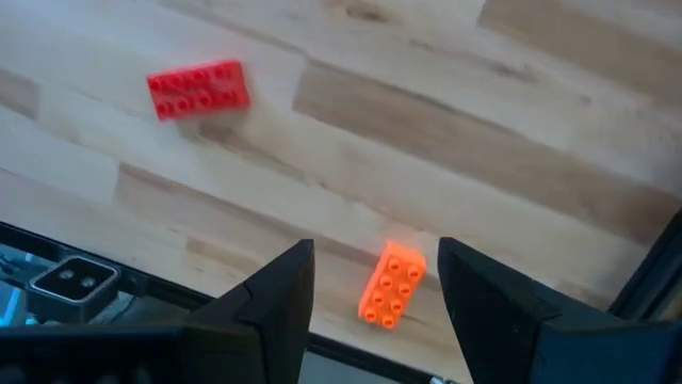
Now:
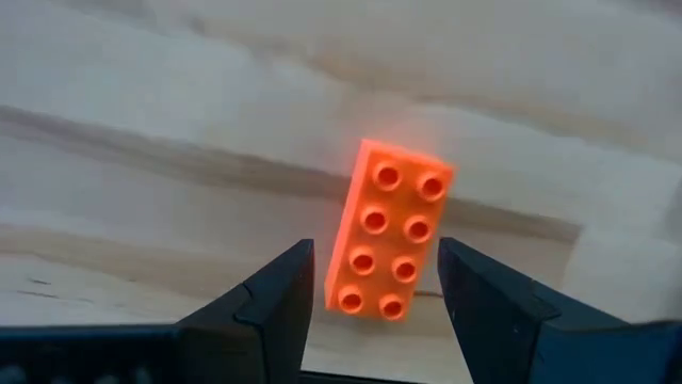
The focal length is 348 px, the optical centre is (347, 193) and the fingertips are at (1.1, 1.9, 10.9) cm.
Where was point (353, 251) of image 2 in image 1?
[374, 294]
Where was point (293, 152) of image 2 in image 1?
[353, 240]
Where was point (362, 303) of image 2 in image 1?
[375, 317]
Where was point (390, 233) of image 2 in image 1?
[392, 289]
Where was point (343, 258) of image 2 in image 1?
[369, 296]
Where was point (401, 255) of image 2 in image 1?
[395, 299]
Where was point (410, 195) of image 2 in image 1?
[403, 276]
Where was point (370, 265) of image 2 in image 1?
[380, 301]
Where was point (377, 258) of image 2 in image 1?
[384, 299]
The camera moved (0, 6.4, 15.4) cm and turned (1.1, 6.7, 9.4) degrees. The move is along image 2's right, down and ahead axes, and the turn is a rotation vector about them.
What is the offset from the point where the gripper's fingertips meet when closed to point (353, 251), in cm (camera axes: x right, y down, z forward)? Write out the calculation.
In image 1: (374, 294)
Lens distortion: small
Corrected for the turn = (374, 294) rotated by (-1.1, -6.7, -9.4) degrees = (350, 298)
Parallax in y = 298 - 251 = 47 px
Pixels from centre = 298 - 193 = 105 px
Depth = (focal length · move down - pixels from centre · move ahead) / parallax = (348 · 6.4 - 105 · 15.4) / 47 = (2227.2 - 1617) / 47 = 610.2 / 47 = 13.0 cm
Right of the camera = (x - centre x) · depth / focal length = (353 - 347) · 13.0 / 348 = 0.2 cm
Down from the camera = (y - centre y) · depth / focal length = (251 - 193) · 13.0 / 348 = 2.2 cm
From the fingertips = (right, down, depth) - fingertips = (0.2, 2.2, 13.0) - (1.1, 1.9, 10.9) = (-0.9, 0.3, 2.1) cm
Would closing now pinch that exact spot? no
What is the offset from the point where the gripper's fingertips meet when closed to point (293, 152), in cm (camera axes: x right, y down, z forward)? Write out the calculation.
In image 1: (353, 240)
Lens distortion: small
Corrected for the turn = (353, 240) rotated by (-1.1, -6.7, -9.4) degrees = (321, 249)
Parallax in y = 249 - 152 = 97 px
Pixels from centre = 249 - 193 = 56 px
Depth = (focal length · move down - pixels from centre · move ahead) / parallax = (348 · 6.4 - 56 · 15.4) / 97 = (2227.2 - 862.4) / 97 = 1364.8 / 97 = 14.1 cm
Right of the camera = (x - centre x) · depth / focal length = (293 - 347) · 14.1 / 348 = -2.2 cm
Down from the camera = (y - centre y) · depth / focal length = (152 - 193) · 14.1 / 348 = -1.7 cm
From the fingertips = (right, down, depth) - fingertips = (-2.2, -1.7, 14.1) - (1.1, 1.9, 10.9) = (-3.3, -3.6, 3.2) cm
Would closing now pinch that exact spot? no
